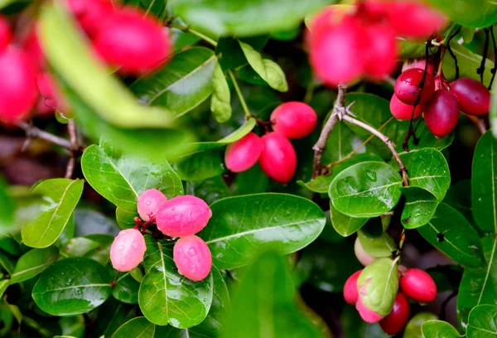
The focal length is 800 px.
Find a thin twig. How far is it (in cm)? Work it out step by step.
Position in the image: (328, 129)
Endpoints: (312, 177), (345, 85)
Apparent span = sqrt((345 - 312)^2 + (177 - 85)^2) = 98 px
True span ≈ 4.1 cm
Depth = focal length * true span / apparent span = 800 * 4.1 / 98 = 33.5 cm
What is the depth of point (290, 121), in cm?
35.2
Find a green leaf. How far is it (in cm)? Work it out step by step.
Position in the image: (259, 226)
Endpoints: (200, 236), (324, 214)
Apparent span = sqrt((324 - 200)^2 + (236 - 214)^2) = 126 px
True span ≈ 5.1 cm
Depth = focal length * true span / apparent span = 800 * 5.1 / 126 = 32.4 cm
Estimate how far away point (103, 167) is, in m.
0.315
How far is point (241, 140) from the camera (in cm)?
34.2
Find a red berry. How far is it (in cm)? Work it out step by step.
Position in the image: (132, 41)
Endpoints: (96, 31), (169, 52)
Apparent span = sqrt((169 - 96)^2 + (52 - 31)^2) = 76 px
True span ≈ 1.9 cm
Depth = focal length * true span / apparent span = 800 * 1.9 / 76 = 20.0 cm
